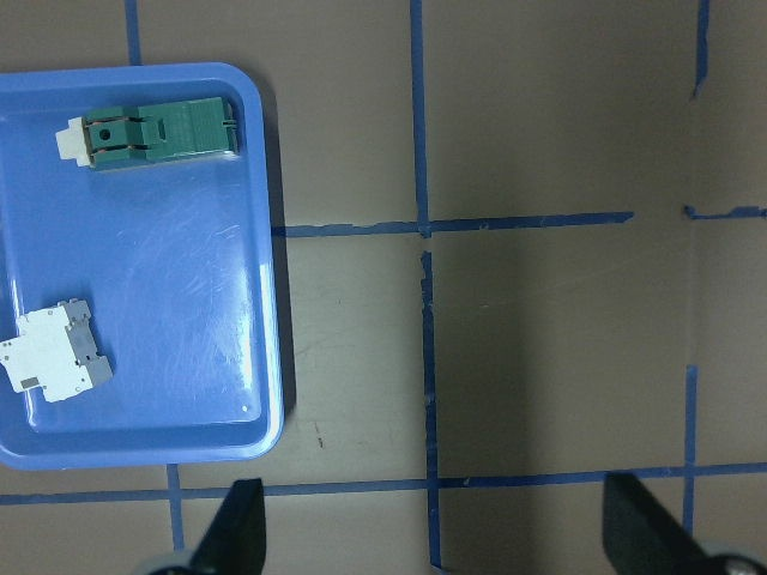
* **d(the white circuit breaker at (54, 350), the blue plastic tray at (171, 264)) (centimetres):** 12
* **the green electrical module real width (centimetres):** 4
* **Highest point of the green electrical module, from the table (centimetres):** 5
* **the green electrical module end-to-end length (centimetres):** 14
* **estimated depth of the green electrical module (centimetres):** 43
